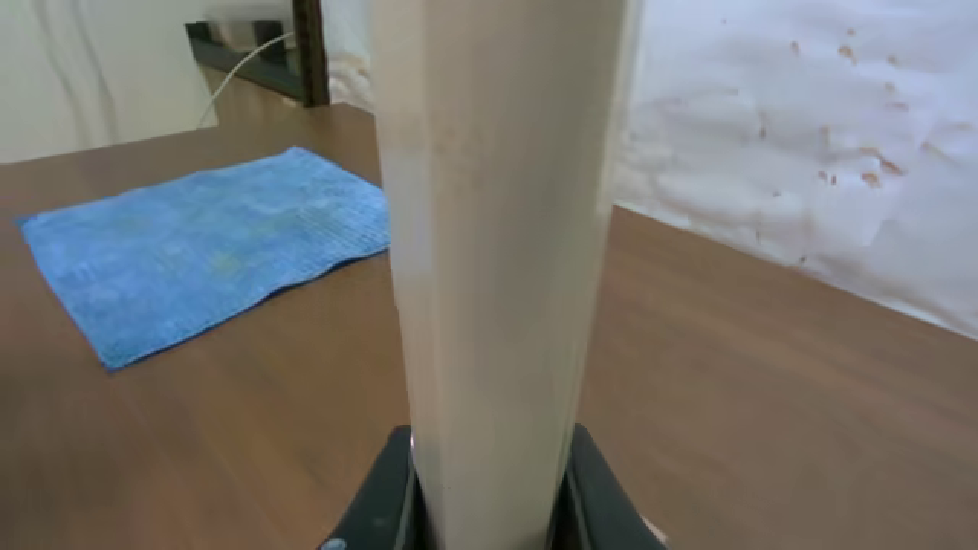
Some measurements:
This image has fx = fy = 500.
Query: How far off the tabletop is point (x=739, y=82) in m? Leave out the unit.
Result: 0.145
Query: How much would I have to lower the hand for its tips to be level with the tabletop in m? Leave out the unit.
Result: 0.160
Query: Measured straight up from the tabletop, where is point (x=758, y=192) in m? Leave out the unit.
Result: 0.057
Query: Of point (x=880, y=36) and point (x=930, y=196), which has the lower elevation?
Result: point (x=930, y=196)
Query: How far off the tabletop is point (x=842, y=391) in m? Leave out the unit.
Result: 0.000
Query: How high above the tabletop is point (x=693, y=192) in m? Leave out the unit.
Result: 0.038
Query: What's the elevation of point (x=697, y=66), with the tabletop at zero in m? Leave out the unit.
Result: 0.151
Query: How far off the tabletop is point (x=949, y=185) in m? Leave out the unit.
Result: 0.102
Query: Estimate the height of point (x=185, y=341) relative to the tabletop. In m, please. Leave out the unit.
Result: 0.000
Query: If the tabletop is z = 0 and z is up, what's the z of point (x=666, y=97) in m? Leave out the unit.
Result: 0.120
